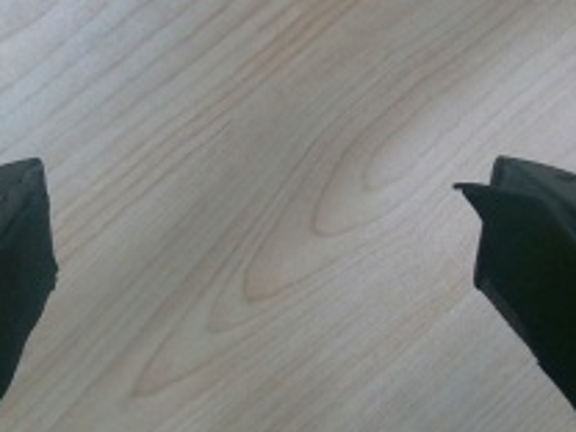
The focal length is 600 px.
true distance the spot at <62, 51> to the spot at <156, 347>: 10.2cm
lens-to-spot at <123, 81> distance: 19.2cm
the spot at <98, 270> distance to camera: 19.0cm
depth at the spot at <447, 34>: 20.4cm
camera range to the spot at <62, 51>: 18.9cm
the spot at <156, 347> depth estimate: 19.2cm
